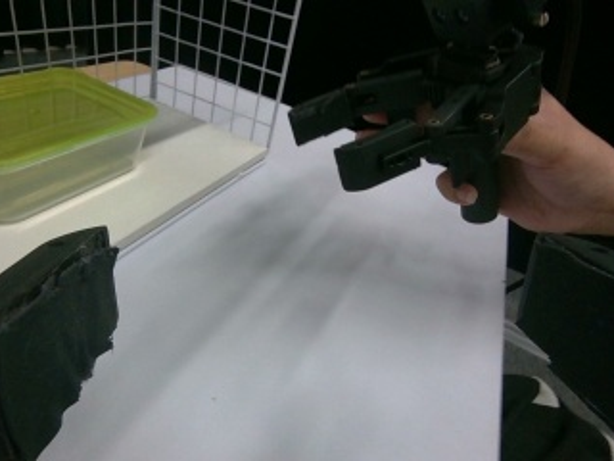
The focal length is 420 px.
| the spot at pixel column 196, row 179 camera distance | 14 inches |
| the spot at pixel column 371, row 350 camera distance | 10 inches |
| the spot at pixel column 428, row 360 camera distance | 11 inches |
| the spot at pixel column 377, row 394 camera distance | 9 inches |
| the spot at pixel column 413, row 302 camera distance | 12 inches |
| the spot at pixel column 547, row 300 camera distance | 3 inches |
